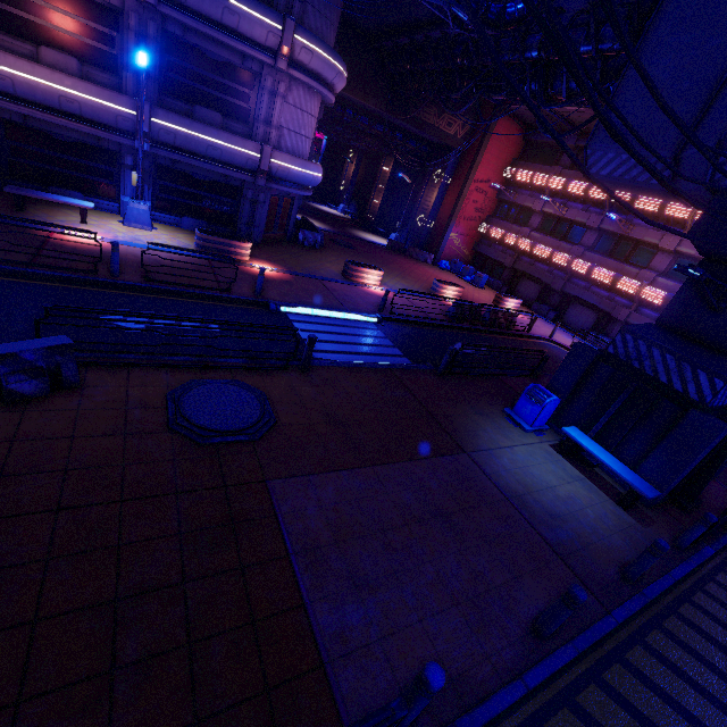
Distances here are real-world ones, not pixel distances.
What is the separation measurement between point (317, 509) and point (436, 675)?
3021 mm

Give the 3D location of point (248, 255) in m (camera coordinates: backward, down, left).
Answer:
(-16.41, -4.90, 5.20)

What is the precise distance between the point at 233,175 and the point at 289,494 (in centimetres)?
1611

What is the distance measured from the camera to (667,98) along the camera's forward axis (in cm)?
1028

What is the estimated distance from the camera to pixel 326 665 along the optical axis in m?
4.27

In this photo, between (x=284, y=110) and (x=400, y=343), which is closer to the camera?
(x=400, y=343)

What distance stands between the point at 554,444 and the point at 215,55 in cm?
1972

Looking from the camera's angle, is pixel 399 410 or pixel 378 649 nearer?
pixel 378 649

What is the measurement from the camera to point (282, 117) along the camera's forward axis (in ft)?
56.2

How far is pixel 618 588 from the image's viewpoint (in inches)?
265

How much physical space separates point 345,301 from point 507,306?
15040mm

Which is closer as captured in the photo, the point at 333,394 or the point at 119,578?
the point at 119,578

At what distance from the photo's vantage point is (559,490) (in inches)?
349

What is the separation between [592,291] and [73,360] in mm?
29082

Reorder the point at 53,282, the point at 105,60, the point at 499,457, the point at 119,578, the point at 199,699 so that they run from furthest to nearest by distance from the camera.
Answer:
1. the point at 105,60
2. the point at 53,282
3. the point at 499,457
4. the point at 119,578
5. the point at 199,699

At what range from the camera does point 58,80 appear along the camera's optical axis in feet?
42.0

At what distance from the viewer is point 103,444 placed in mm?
5871

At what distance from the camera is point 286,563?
16.9 ft

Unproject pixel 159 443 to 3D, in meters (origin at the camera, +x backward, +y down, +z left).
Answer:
(-6.24, 1.38, 3.50)

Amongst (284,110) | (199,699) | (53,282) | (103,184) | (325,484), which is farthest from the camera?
(284,110)

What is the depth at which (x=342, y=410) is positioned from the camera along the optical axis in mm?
8820

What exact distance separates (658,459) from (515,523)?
492 cm

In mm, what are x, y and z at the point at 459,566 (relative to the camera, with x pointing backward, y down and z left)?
(-6043, 3371, -1596)
